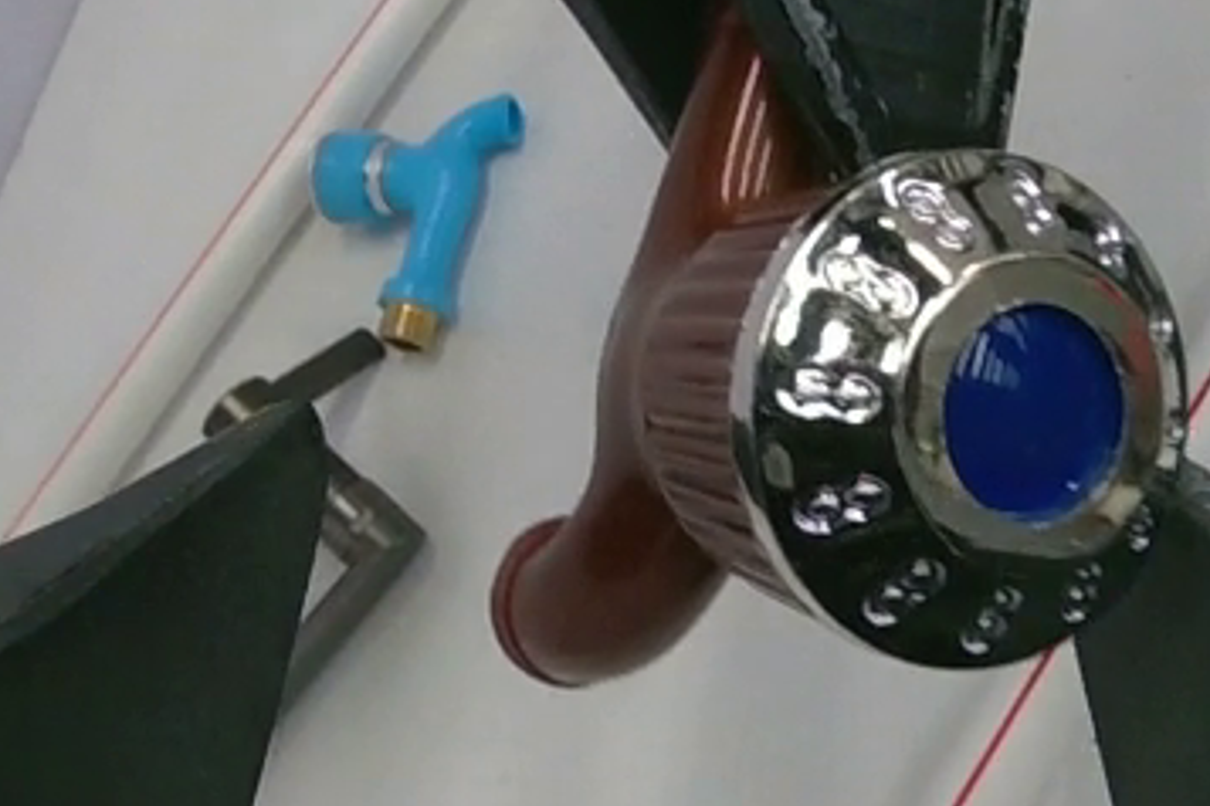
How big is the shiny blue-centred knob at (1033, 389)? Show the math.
Actual span ~ 1.5 cm
Edge pixels: (1033, 306), (1033, 519)
Span in pixels = 519 - 306 = 213 px
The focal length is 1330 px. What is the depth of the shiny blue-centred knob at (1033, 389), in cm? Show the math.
Distance = focal length * actual span / span in pixels = 1330 * 1.5 / 213 = 9.4 cm
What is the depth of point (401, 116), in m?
0.58
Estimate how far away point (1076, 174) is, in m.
0.43
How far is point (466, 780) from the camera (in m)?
0.43
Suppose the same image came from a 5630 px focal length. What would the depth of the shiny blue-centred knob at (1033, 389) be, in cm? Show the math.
Distance = focal length * actual span / span in pixels = 5630 * 1.5 / 213 = 39.6 cm
